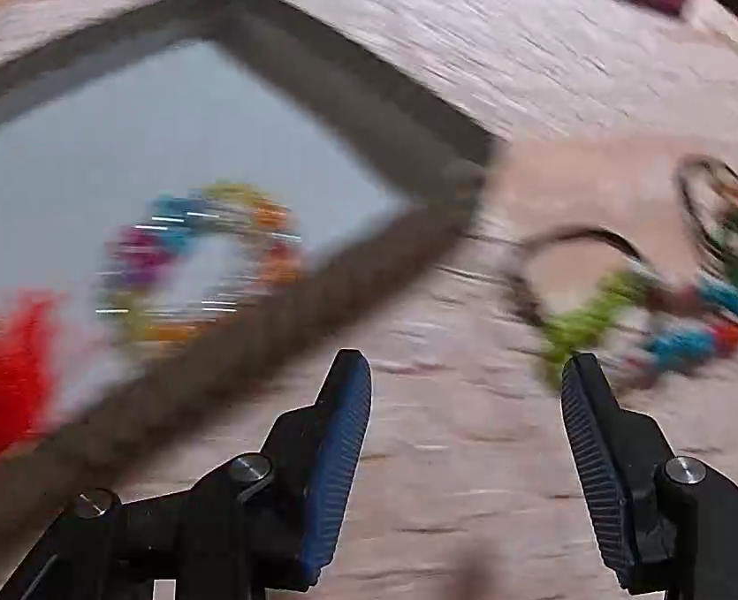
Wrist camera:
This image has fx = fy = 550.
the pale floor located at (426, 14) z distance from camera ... 338mm
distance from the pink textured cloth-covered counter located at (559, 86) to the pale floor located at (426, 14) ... 114mm
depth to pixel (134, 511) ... 80mm
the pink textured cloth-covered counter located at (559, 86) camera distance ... 289mm
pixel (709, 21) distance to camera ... 387mm
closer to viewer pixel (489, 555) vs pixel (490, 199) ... pixel (489, 555)
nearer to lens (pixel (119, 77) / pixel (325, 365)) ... pixel (325, 365)
